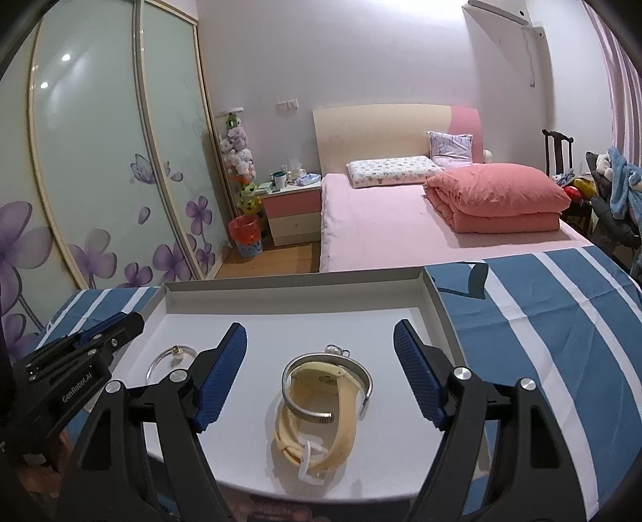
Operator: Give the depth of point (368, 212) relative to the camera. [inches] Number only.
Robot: 49.5
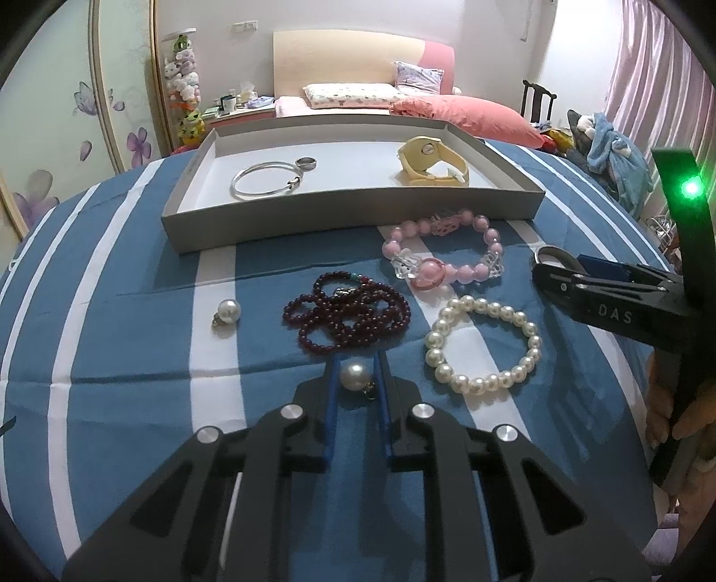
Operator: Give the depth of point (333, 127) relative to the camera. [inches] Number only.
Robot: 12.3
